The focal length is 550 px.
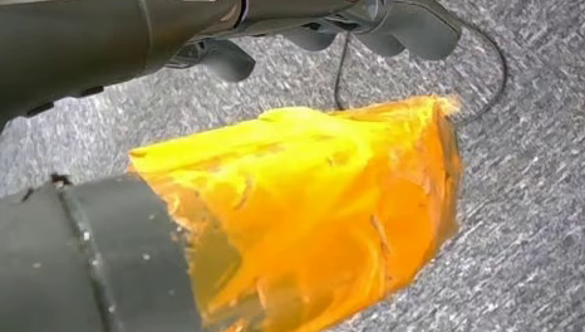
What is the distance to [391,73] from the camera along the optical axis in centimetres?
65.7

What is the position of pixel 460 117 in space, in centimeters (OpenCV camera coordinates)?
(18.6, -5.3, 59.6)

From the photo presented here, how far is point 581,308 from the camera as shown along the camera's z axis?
50.0 cm

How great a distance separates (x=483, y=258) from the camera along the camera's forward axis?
56.5 cm

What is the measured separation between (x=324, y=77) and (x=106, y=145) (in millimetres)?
494

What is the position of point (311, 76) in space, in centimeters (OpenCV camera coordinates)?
(2.7, -12.0, 73.6)

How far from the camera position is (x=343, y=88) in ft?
2.291

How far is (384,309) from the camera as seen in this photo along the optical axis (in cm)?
63.5

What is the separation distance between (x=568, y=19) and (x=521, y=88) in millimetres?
80

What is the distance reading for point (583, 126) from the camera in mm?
516

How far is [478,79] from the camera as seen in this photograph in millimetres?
588

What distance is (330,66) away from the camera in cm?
71.7

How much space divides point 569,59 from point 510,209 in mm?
161

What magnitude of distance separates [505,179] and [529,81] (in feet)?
0.342

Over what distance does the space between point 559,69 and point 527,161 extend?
0.317 ft

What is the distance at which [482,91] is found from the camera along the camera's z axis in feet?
1.918

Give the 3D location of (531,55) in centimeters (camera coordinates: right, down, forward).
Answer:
(24.8, -11.4, 55.5)
